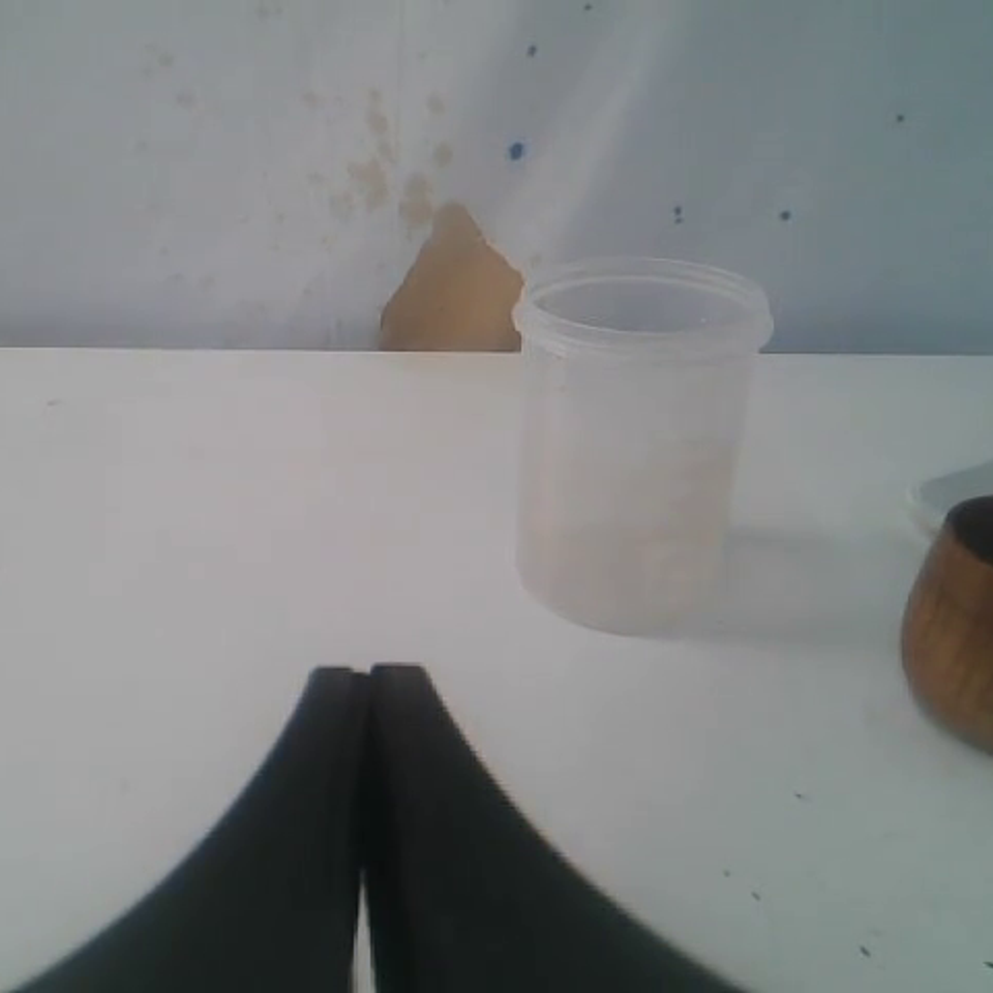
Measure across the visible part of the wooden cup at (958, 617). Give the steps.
True size ≈ 8.4 cm
Opposite edges: (958, 505), (958, 735)
Apparent size = 735 - 505 = 230 px
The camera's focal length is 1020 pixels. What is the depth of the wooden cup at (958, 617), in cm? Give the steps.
Distance from the camera = focal length * true size / apparent size = 1020 * 8.4 / 230 = 37.3 cm
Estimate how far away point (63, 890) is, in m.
0.335
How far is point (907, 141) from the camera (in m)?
0.687
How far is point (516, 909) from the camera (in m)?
0.069
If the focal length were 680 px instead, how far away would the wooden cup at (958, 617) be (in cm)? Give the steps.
Distance from the camera = focal length * true size / apparent size = 680 * 8.4 / 230 = 24.8 cm
